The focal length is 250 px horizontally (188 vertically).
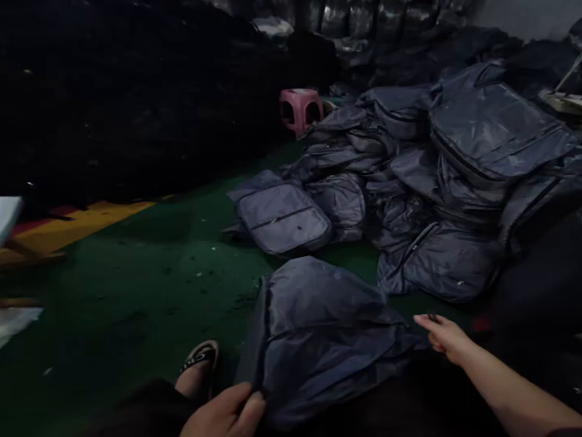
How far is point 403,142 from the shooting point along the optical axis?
115.0 centimetres

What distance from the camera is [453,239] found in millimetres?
957

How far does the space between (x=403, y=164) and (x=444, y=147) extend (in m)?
0.229

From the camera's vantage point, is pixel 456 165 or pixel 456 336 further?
pixel 456 165

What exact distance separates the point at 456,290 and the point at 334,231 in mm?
644

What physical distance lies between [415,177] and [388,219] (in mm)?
275

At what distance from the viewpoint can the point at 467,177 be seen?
0.823 meters

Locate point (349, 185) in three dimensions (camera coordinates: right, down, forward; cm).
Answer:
(27.8, -21.1, 122.1)

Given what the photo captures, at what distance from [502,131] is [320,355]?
3.405ft

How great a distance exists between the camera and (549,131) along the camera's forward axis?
0.686 metres

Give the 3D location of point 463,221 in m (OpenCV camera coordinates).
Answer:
(0.743, 0.006, 0.964)

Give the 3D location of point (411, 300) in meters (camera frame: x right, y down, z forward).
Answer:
(0.463, 0.428, 0.886)

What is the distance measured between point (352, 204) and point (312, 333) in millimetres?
913

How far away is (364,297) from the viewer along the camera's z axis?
479mm

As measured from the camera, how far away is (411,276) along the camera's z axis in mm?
997

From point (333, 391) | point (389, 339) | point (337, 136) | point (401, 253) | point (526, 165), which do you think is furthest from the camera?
point (337, 136)

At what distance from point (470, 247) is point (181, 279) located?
48.56 inches

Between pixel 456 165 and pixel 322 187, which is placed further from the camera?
pixel 322 187

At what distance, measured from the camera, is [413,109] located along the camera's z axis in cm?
105.4

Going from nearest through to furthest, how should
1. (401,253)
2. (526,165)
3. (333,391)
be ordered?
(333,391)
(526,165)
(401,253)

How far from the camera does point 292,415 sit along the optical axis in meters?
0.296

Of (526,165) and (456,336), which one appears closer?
(456,336)

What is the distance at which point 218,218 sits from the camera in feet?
5.090
